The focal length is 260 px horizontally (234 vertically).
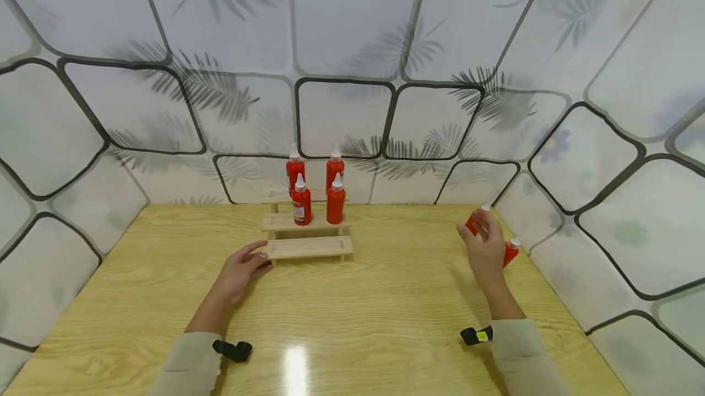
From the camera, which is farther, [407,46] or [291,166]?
[291,166]

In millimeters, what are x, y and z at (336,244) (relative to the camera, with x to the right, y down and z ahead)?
(-33, 119, 598)

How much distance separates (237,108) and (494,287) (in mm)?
591

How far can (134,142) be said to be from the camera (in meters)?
0.548

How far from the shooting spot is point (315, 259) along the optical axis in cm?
60.7

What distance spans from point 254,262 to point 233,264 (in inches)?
1.53

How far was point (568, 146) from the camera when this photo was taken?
56.0 cm

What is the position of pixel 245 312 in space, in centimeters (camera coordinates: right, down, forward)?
(-20.1, 24.3, 50.3)

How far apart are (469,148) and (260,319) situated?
2.037 ft

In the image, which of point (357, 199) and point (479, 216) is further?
point (357, 199)

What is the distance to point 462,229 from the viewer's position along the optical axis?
50.7 centimetres

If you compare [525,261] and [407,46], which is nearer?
[407,46]

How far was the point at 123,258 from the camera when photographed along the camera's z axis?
559mm

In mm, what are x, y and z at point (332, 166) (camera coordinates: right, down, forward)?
(-40, -72, 556)

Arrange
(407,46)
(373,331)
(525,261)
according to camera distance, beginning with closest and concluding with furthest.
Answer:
(407,46) < (373,331) < (525,261)

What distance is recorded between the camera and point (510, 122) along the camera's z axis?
0.602m

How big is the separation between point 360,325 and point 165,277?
1.340 ft

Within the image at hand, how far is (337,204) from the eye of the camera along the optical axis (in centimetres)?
56.0

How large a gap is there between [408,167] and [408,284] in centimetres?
31.1

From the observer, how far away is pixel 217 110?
1.667 feet

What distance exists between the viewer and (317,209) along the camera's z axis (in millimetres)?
610

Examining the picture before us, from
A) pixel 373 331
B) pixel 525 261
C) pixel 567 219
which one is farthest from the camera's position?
pixel 525 261

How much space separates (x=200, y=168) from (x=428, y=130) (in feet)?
1.732
